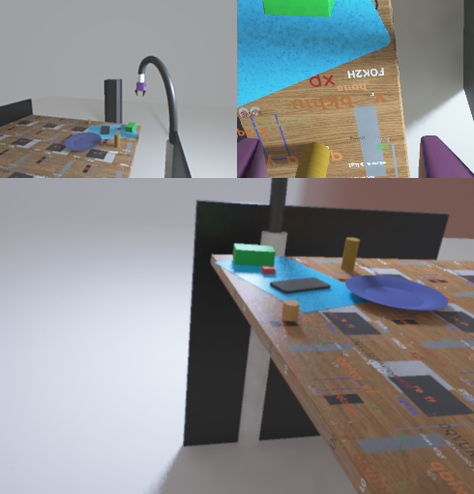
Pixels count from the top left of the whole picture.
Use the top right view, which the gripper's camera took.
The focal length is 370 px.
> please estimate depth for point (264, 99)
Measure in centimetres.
About 46 centimeters.
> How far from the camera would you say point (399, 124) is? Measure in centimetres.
About 47 centimeters.
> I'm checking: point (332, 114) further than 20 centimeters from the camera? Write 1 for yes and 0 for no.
1
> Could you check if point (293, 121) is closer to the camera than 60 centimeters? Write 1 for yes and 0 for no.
1
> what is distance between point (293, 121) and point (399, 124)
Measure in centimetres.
About 13 centimeters.
